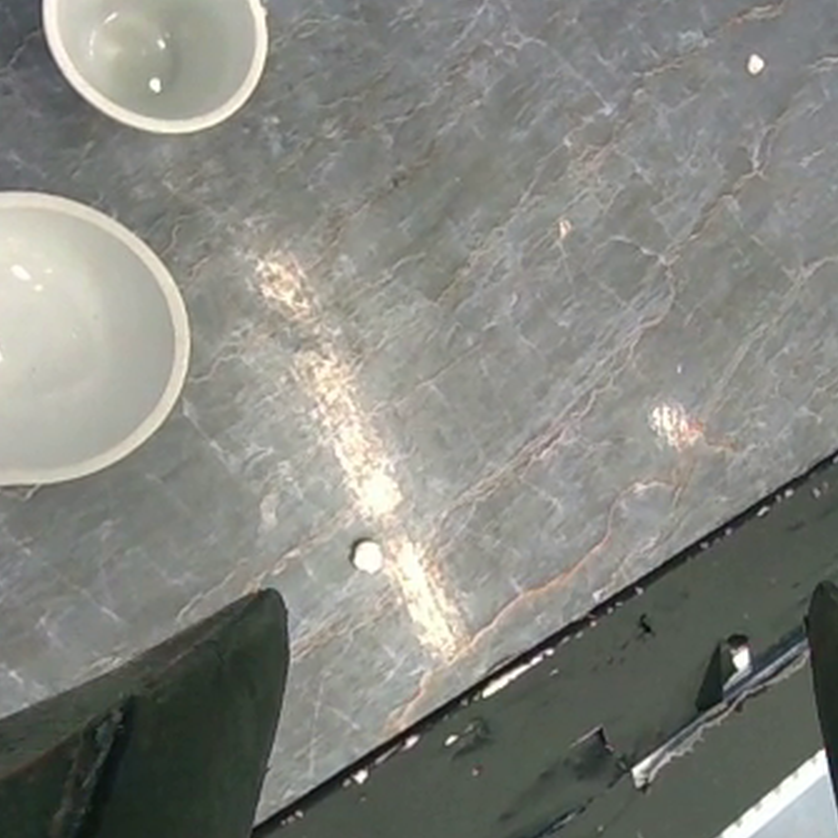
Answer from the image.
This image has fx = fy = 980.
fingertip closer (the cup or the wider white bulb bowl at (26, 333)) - the wider white bulb bowl
